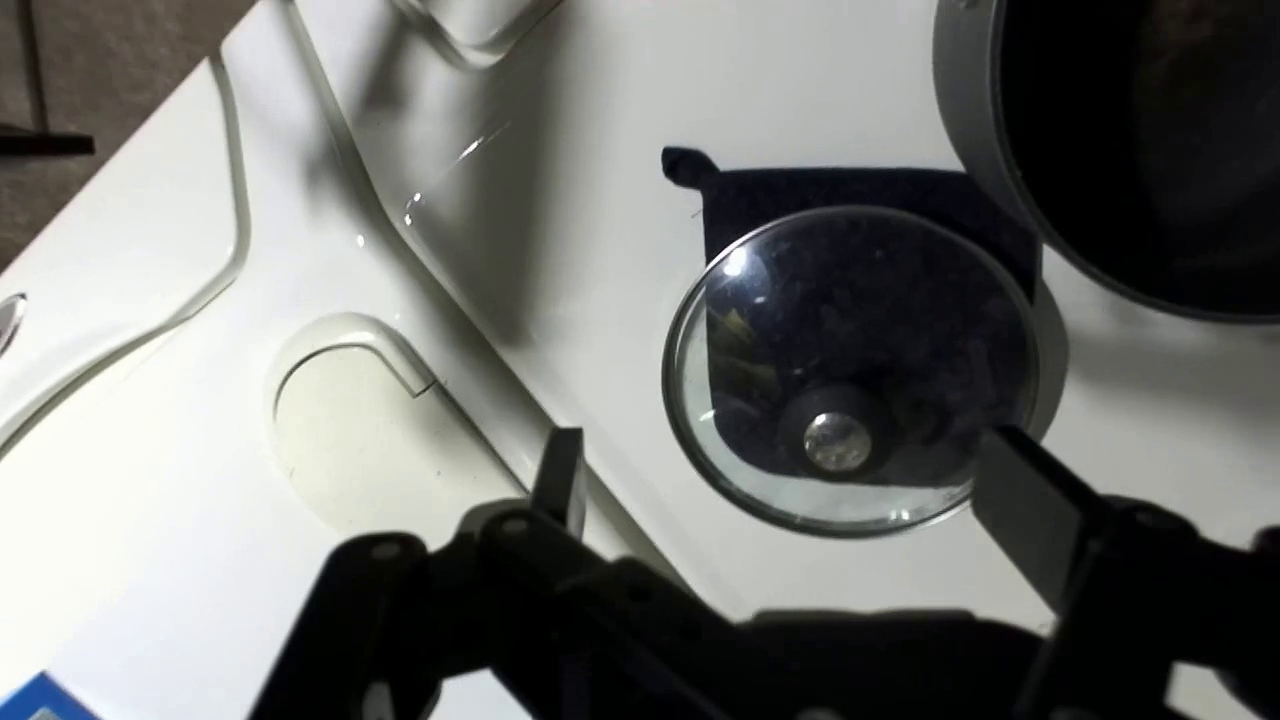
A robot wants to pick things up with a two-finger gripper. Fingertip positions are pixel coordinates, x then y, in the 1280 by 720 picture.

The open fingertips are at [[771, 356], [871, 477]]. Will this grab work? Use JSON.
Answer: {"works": true}

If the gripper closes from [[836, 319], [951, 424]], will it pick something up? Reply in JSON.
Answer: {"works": false, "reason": "slips"}

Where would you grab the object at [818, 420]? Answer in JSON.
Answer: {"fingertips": [[759, 415], [915, 407]]}

